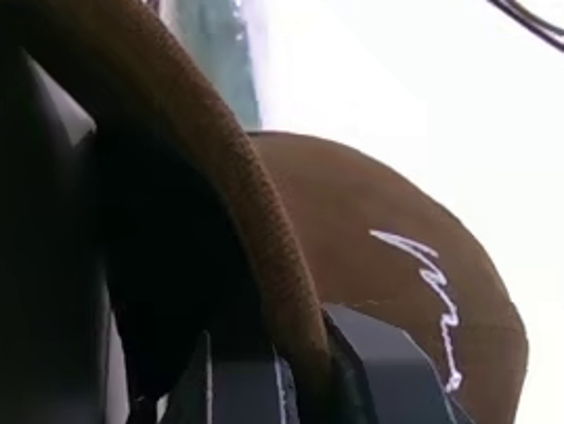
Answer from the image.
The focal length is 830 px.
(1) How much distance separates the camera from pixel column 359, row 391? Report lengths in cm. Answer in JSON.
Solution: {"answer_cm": 7}
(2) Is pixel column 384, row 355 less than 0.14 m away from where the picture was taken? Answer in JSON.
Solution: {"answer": true}
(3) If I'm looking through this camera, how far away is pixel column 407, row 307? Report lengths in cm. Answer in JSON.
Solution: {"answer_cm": 14}
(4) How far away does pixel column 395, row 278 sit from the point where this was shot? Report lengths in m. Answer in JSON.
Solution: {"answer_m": 0.14}
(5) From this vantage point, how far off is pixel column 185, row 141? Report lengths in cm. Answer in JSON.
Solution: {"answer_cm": 8}
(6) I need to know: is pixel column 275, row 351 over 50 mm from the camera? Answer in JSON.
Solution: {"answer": true}
